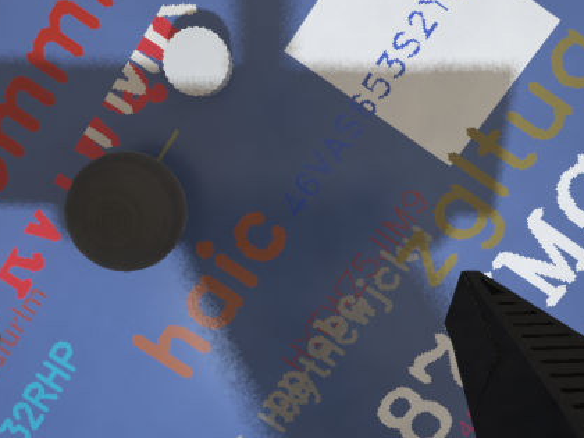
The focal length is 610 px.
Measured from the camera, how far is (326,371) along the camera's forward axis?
0.817 feet

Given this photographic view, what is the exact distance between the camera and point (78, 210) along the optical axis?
0.642ft

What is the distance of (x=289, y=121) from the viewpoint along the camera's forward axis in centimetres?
23.1

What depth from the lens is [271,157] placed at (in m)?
0.233

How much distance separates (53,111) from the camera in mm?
228

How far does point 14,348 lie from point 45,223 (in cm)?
5.5

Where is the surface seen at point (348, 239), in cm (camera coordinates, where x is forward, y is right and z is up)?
(24.0, 2.1, -0.8)

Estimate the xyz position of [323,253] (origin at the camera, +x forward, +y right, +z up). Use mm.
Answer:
(240, 12, -13)

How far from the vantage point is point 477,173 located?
0.236m

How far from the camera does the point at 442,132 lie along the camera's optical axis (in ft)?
0.765

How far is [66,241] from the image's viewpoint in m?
0.237

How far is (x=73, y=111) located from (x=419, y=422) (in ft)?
0.603

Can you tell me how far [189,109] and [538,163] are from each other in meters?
0.131

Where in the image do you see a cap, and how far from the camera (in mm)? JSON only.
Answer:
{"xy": [198, 61], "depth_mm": 209}

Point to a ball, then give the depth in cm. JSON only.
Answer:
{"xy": [125, 210], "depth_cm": 19.3}

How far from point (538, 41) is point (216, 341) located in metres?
0.164
